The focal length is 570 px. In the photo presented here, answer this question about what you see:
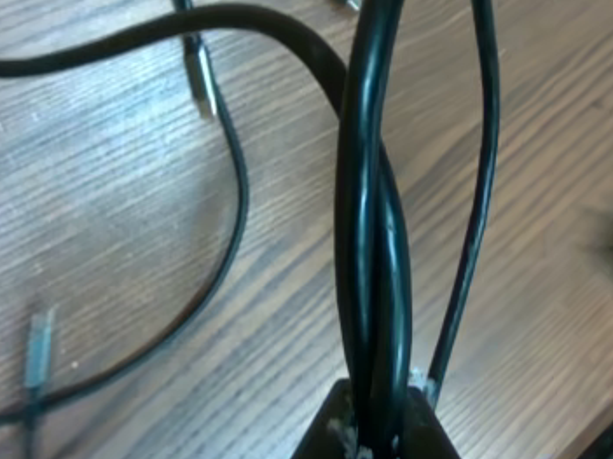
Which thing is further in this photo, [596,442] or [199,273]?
[596,442]

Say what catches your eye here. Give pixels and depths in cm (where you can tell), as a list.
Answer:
- small metal plug (199, 79): 26.2 cm
- cables (372, 157)

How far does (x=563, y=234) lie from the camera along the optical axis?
318 mm

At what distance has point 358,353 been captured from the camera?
0.254ft

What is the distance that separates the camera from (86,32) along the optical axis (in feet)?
0.82

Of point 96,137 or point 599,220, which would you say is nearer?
point 96,137

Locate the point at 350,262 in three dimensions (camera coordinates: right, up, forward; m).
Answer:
(0.006, -0.004, 0.077)

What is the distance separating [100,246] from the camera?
0.828 feet

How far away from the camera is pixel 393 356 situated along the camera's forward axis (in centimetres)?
7.6

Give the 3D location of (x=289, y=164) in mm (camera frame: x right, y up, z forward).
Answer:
(-7, 31, 274)

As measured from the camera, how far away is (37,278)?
9.70 inches

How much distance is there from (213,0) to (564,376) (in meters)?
0.28

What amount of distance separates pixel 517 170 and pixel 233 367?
0.18 m

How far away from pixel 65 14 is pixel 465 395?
26.3cm

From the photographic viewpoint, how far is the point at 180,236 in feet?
0.86

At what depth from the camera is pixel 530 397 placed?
312 mm

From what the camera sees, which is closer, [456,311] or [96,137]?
[96,137]

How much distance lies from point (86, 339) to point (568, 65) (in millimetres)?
293
